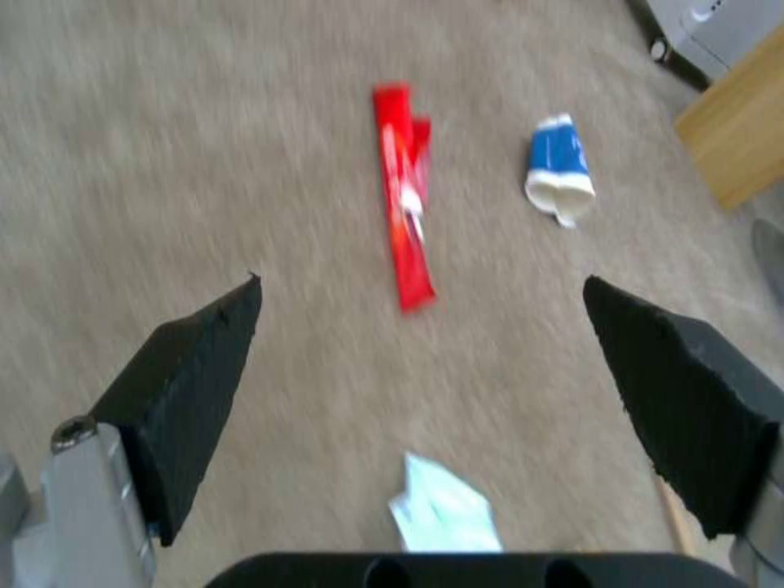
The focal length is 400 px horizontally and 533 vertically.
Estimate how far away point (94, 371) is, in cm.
26.3
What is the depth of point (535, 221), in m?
0.56
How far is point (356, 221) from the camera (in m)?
0.41
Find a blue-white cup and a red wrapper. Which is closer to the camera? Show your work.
Blue-white cup: pixel (559, 167), depth ≈ 55.0 cm
Red wrapper: pixel (405, 197), depth ≈ 43.8 cm
Compare the depths: 43.8 < 55.0
Closer: red wrapper
